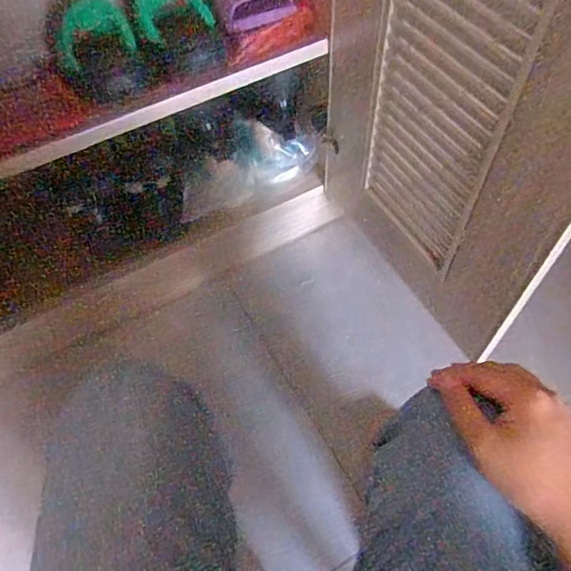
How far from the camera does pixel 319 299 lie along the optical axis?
2.975 feet

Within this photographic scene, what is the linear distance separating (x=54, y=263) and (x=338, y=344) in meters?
0.476

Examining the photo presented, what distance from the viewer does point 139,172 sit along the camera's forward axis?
0.831 metres

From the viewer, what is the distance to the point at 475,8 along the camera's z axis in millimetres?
458

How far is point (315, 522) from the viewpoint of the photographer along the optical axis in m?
0.747

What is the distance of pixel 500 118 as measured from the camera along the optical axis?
48.3cm

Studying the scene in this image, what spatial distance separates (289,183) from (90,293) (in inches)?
15.05

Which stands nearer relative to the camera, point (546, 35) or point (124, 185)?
point (546, 35)

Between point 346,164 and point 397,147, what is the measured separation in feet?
0.506

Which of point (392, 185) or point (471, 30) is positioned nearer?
point (471, 30)

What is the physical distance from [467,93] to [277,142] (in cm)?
39.7

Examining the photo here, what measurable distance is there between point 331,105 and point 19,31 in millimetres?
468

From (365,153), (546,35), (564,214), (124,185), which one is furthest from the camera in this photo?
(124,185)

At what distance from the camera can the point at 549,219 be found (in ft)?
1.585

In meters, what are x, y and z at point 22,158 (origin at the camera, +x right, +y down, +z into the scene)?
(-0.384, -0.186, 0.744)

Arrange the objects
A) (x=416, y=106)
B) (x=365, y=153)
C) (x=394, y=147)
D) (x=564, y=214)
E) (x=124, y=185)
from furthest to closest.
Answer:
1. (x=124, y=185)
2. (x=365, y=153)
3. (x=394, y=147)
4. (x=416, y=106)
5. (x=564, y=214)

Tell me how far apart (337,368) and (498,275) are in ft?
1.110

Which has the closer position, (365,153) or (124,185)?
(365,153)

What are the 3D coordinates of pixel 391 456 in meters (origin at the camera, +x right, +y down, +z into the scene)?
(0.081, 0.132, 0.391)

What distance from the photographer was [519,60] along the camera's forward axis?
0.437 meters

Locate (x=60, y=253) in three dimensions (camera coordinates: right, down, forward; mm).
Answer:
(-355, -51, 804)

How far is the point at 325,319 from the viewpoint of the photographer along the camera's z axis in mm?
888

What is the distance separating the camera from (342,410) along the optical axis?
816 mm
